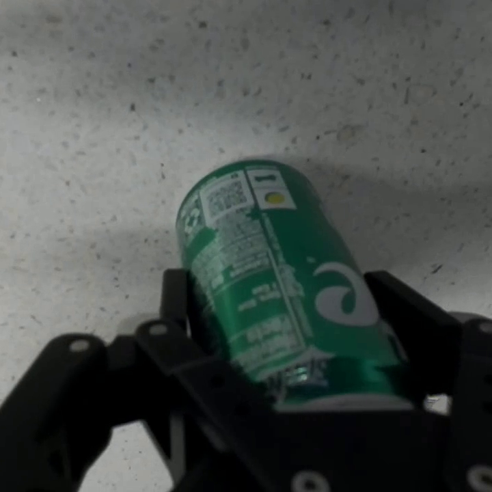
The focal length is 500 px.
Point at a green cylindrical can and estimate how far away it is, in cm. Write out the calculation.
Pixel: (280, 284)
Edges: (207, 343), (355, 261)
Size in pixels = √((355 - 207)² + (343 - 261)²) = 169 px
True size ≈ 5.0 cm
Distance from the camera = focal length · true size / size in pixels = 500 · 5.0 / 169 = 14.8 cm
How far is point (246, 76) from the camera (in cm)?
16.8
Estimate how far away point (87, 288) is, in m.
0.21
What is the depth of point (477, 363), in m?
0.10
